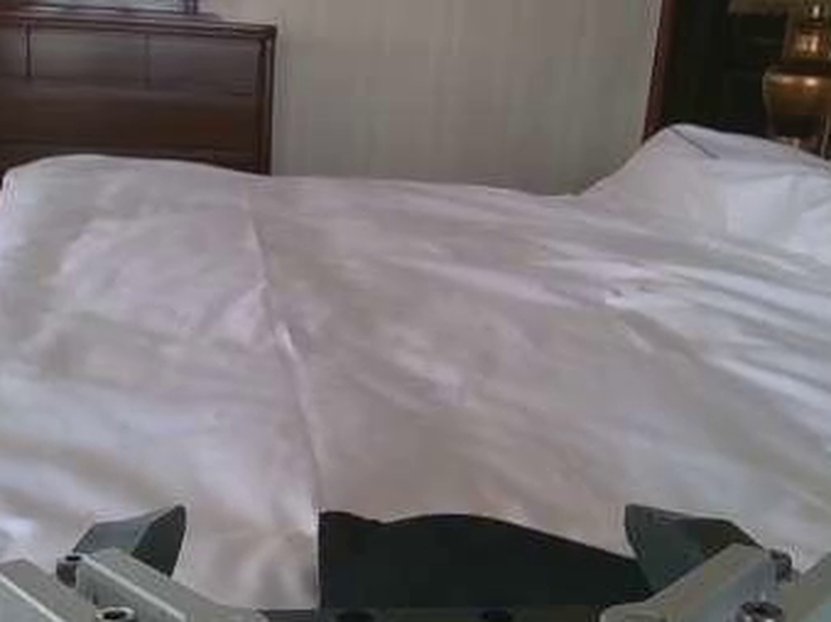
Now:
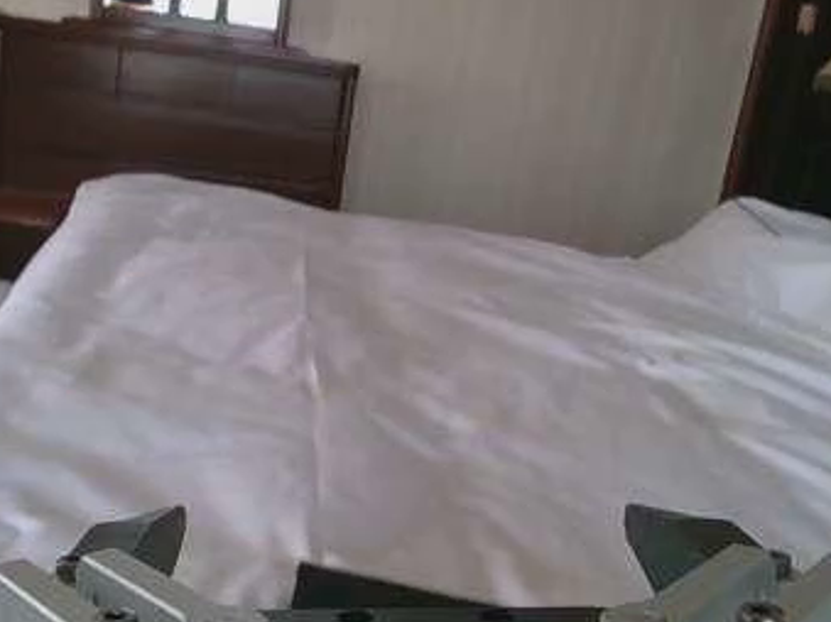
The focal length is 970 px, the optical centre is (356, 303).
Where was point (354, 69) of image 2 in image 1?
[271, 30]
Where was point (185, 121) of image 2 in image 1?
[102, 98]
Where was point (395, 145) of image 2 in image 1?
[319, 105]
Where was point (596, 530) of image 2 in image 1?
[597, 467]
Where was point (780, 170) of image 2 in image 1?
[701, 95]
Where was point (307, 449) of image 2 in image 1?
[296, 416]
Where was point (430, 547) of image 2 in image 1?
[438, 502]
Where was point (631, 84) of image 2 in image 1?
[547, 23]
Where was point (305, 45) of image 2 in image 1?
[217, 10]
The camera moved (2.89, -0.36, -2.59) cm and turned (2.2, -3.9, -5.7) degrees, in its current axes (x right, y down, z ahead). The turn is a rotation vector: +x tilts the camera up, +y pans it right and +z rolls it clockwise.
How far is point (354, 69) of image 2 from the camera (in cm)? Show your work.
Match in image 1: (271, 30)
Lens distortion: small
Without the rotation = (271, 30) rotated by (-2.2, 3.9, 5.7) degrees = (363, 67)
Disparity in x = 363 - 354 = 9 px, too small to triangulate
Depth ≈ 314.4 cm
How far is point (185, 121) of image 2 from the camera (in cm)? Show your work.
Match in image 1: (102, 98)
Lens distortion: small
Without the rotation = (102, 98) rotated by (-2.2, 3.9, 5.7) degrees = (192, 119)
Disparity in x = 192 - 185 = 7 px, too small to triangulate
Depth ≈ 310.3 cm
